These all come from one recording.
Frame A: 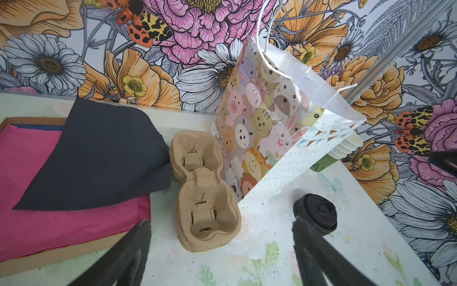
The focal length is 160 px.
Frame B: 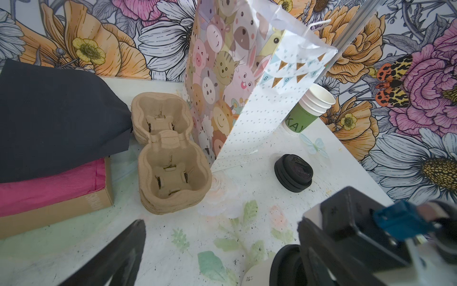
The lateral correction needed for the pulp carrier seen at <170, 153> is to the left.
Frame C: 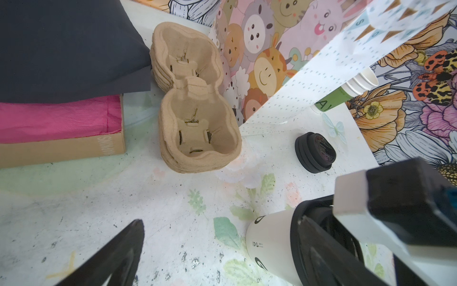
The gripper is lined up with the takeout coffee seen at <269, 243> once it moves 6 centimeters right and 10 centimeters down.
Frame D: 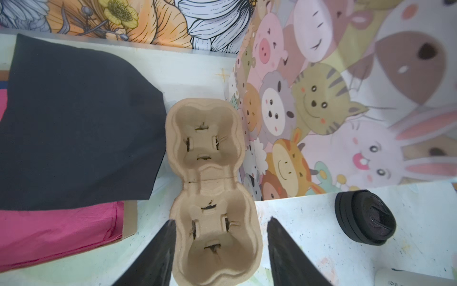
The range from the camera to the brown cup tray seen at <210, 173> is 20 centimeters.
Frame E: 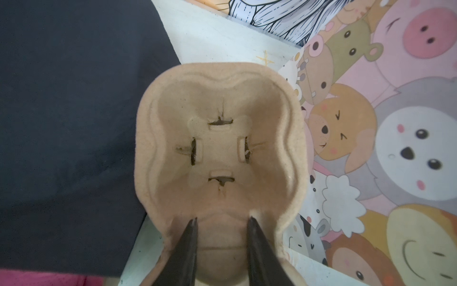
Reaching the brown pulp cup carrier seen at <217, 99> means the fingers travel 0 centimeters left, 6 centimeters up and 5 centimeters forward.
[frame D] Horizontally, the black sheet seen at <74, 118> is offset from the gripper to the left.
